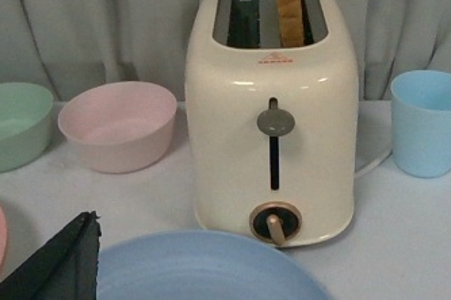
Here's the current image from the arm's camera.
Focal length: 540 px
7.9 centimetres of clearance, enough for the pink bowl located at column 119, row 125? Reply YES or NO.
NO.
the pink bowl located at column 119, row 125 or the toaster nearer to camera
The toaster.
